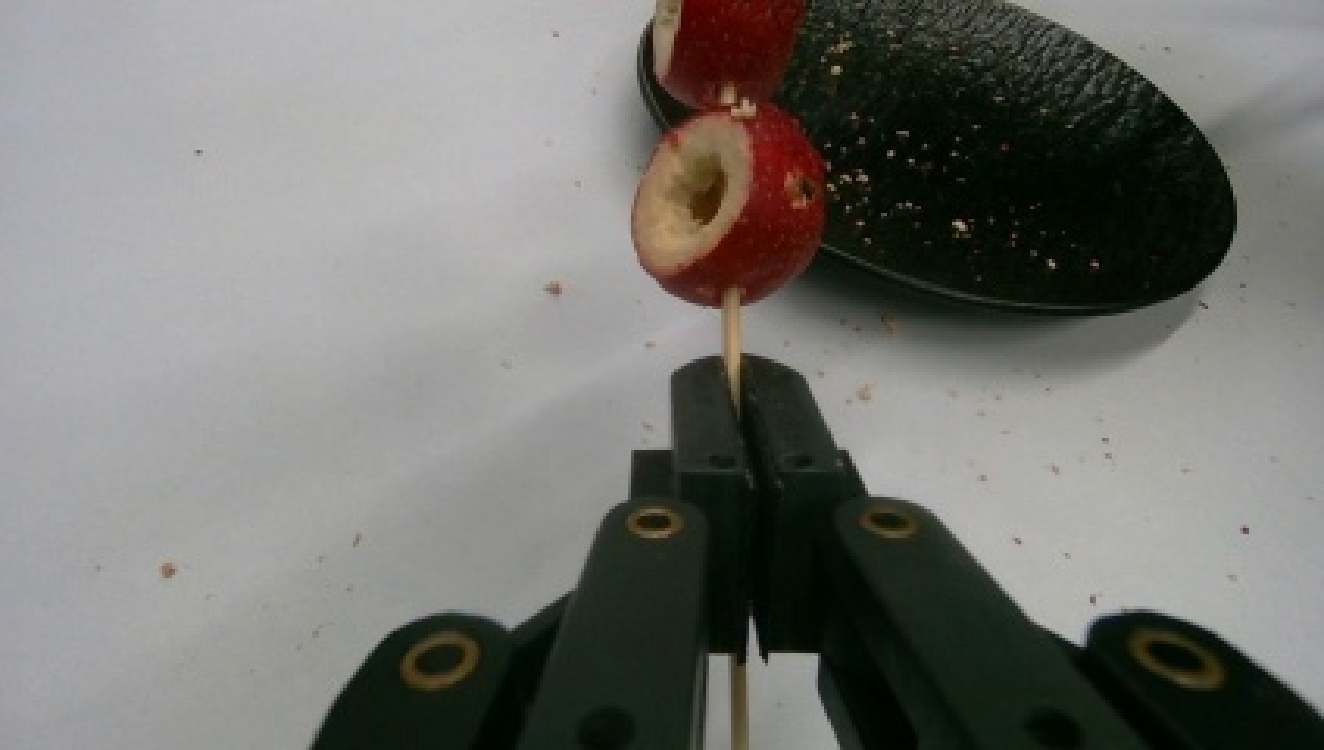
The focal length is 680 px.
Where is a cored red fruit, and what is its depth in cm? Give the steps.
Pixel: (729, 214)
Endpoints: (727, 110), (727, 289)
Size in the image = 289 − 110 = 179 px
Actual size ≈ 2.2 cm
Distance from the camera = focal length × actual size ÷ size in the image = 680 × 2.2 ÷ 179 = 8.4 cm
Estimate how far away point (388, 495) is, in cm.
14.7
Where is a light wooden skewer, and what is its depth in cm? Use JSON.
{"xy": [732, 364], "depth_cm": 10.1}
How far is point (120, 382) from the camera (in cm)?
15.5
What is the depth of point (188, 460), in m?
0.15
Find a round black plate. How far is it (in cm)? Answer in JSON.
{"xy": [1032, 189], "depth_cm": 23.5}
